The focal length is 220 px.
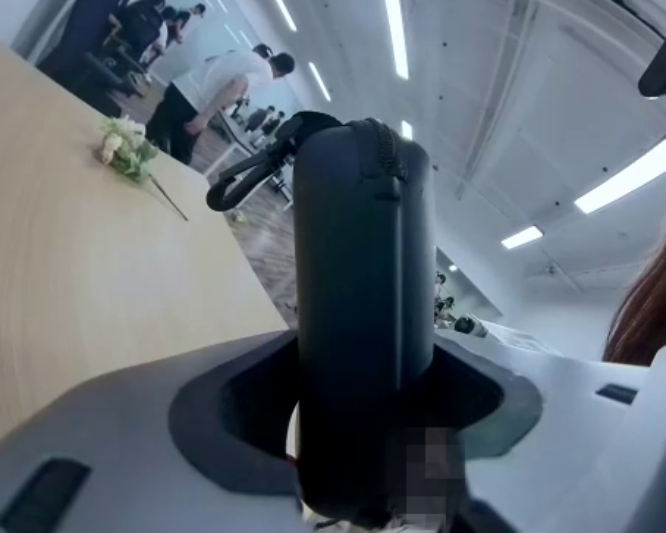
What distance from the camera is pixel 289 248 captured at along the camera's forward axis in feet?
11.541

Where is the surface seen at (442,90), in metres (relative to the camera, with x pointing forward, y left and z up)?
(2.412, -1.620, 2.605)

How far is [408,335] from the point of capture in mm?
80

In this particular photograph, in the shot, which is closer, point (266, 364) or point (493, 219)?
point (266, 364)

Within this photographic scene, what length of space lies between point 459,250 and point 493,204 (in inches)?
47.85

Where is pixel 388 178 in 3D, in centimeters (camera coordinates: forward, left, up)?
(7.0, -1.9, 3.0)

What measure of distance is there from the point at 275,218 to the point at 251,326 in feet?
12.235

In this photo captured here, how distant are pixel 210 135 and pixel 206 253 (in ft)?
15.594

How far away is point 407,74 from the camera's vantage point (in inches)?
76.39

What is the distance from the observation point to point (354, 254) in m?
0.076

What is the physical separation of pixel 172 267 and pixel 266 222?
127.00 inches

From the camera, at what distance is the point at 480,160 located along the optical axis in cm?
287.1

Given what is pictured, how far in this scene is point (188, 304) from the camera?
0.391m

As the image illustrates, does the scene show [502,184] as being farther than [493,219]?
No

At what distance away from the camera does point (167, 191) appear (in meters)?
0.532

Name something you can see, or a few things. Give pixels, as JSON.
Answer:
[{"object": "glasses case", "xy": [361, 245]}]

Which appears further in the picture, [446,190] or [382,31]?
[446,190]

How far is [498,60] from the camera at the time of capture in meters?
1.286
